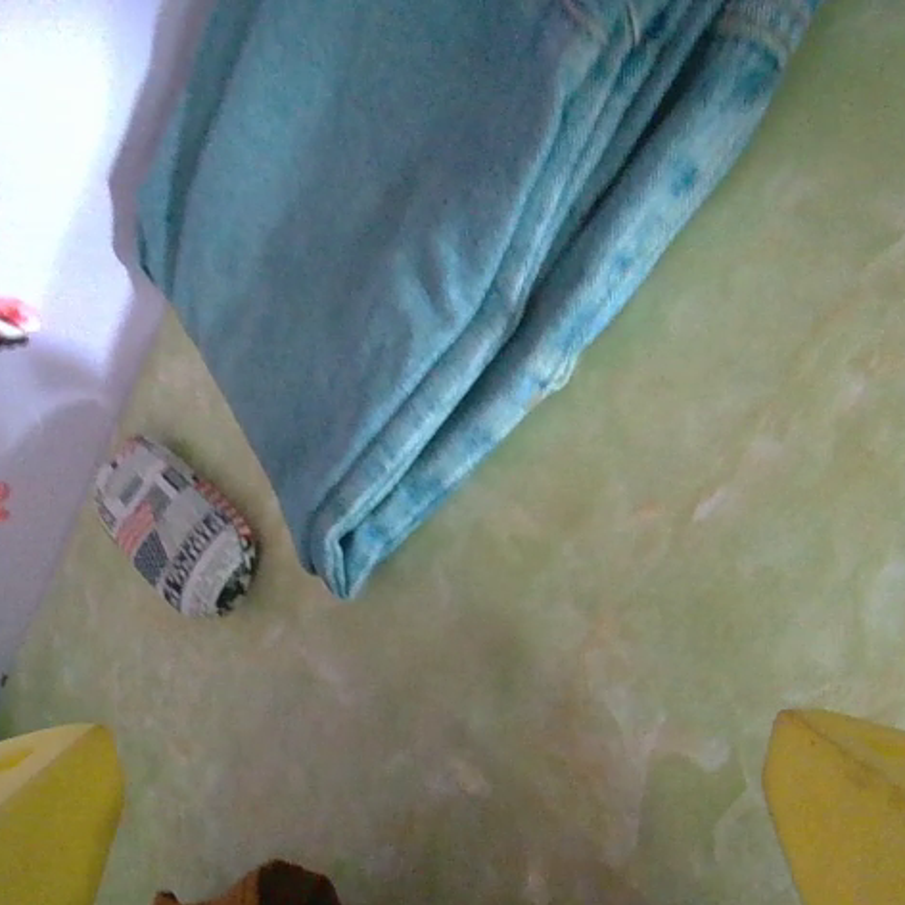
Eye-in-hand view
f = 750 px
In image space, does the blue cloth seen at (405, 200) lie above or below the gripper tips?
above

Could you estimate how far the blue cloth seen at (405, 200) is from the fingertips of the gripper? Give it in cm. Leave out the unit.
24

